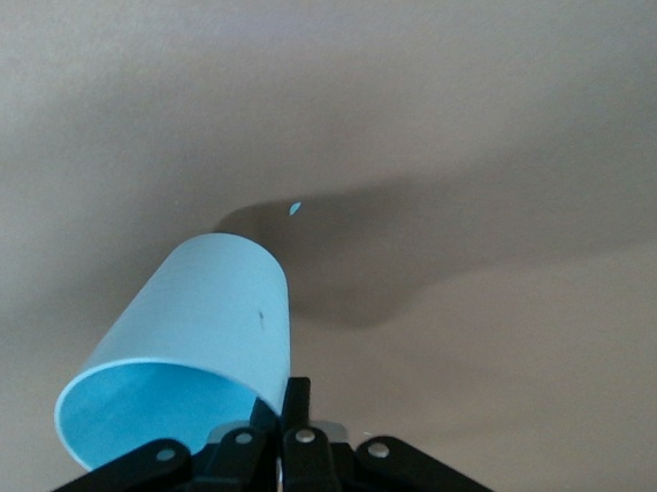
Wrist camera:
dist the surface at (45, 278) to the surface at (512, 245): 249 mm.
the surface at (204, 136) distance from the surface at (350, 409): 183 mm.
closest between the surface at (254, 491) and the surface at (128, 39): The surface at (254, 491).
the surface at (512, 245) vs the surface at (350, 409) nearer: The surface at (512, 245).
